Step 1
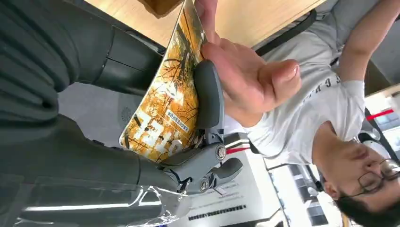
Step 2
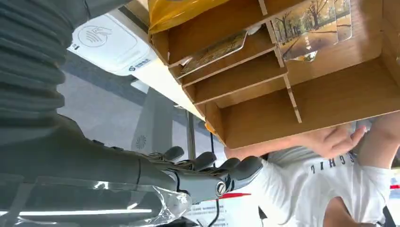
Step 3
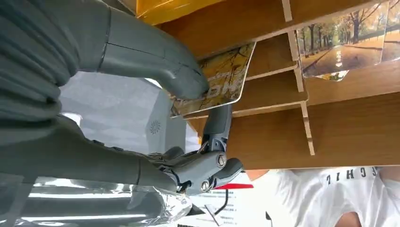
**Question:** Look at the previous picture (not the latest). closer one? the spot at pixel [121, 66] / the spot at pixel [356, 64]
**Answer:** spot at pixel [356, 64]

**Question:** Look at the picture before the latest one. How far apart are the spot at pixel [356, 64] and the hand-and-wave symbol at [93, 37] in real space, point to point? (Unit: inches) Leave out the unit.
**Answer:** 12.6

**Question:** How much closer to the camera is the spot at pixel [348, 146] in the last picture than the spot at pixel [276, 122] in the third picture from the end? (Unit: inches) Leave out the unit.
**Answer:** 18.5

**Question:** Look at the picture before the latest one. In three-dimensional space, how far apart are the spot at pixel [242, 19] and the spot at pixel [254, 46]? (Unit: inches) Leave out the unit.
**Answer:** 1.1

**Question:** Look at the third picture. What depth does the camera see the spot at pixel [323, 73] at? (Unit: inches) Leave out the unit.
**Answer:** 7.7

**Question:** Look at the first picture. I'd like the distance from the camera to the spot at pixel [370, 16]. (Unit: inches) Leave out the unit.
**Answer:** 26.1

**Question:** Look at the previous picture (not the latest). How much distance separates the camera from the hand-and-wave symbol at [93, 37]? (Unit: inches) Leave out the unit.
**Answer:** 9.6

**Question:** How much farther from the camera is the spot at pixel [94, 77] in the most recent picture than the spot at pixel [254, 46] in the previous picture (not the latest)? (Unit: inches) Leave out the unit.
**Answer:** 63.6

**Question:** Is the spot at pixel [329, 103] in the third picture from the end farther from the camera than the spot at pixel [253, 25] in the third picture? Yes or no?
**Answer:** Yes

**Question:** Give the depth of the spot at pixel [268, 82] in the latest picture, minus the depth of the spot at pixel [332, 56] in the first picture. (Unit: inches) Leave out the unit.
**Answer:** -24.4

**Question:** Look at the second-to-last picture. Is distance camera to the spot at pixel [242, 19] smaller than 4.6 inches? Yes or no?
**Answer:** No

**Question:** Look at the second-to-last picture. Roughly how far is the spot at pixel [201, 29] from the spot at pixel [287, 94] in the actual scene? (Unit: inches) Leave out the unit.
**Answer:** 5.7

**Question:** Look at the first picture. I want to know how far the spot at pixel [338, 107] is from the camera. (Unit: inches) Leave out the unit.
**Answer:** 26.6

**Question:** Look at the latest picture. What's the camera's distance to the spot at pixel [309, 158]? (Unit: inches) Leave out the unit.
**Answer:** 8.3

